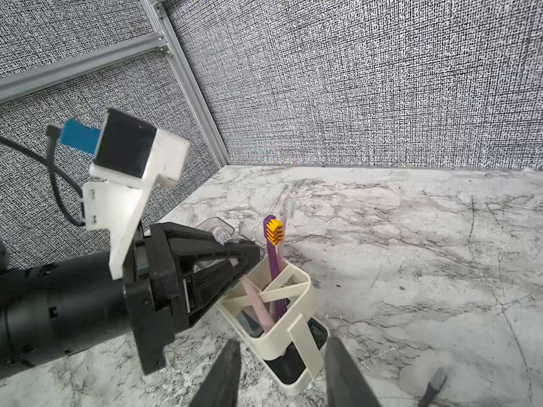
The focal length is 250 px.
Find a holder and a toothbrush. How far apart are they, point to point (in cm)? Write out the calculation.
Holder: pixel (293, 329), depth: about 22.7 cm
Toothbrush: pixel (437, 379), depth: about 25.2 cm
Offset across the image: about 16.1 cm
Depth offset = 25.2 - 22.7 = 2.5 cm
Total distance = sqrt(offset across the image^2 + depth offset^2) = sqrt(16.1^2 + 2.5^2) = 16.3 cm
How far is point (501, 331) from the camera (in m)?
0.268
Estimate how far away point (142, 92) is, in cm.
69.4
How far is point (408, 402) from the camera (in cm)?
24.7
